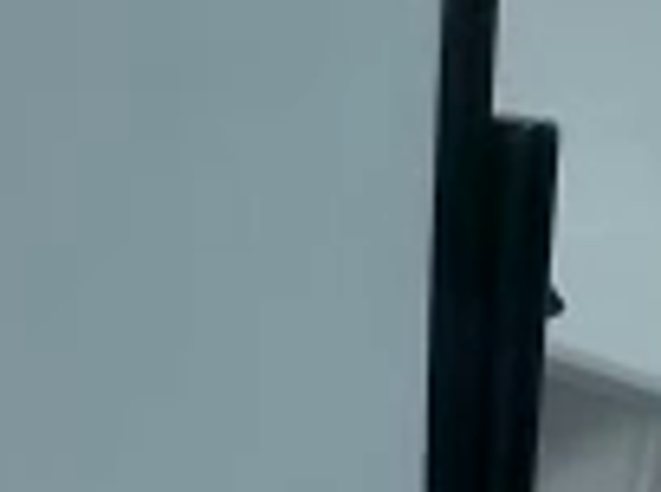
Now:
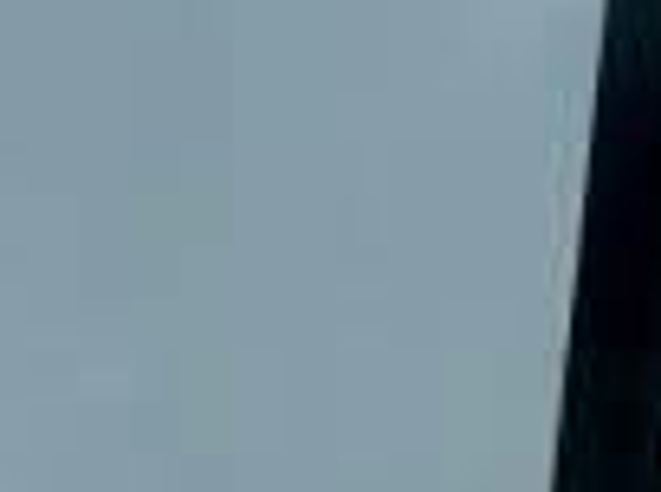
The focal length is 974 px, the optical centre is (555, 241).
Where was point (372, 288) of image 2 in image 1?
[269, 394]
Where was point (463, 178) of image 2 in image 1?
[325, 335]
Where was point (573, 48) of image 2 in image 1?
[403, 254]
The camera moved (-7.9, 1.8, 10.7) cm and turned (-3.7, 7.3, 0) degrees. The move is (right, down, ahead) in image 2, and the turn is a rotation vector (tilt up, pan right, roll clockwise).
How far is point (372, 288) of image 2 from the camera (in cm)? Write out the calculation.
Same point in image 1: (269, 394)
Lens distortion: too large to triangulate
Estimated depth ~ 12.5 cm
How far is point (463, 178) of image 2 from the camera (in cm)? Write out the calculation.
Same point in image 1: (325, 335)
Lens distortion: small
Corrected for the turn = (325, 335) rotated by (3.7, -7.3, 0) degrees = (190, 274)
Shift in x = 190 - 463 = -273 px
Pixels from centre = 190 - 555 = -365 px
Depth = (focal length * move right - pixels from centre * move ahead) / shift = (974 * (-7.9) - (-365) * 10.7) / (-273) = (-7694.6 - (-3905.5)) / (-273) = -3789.1 / (-273) = 13.9 cm
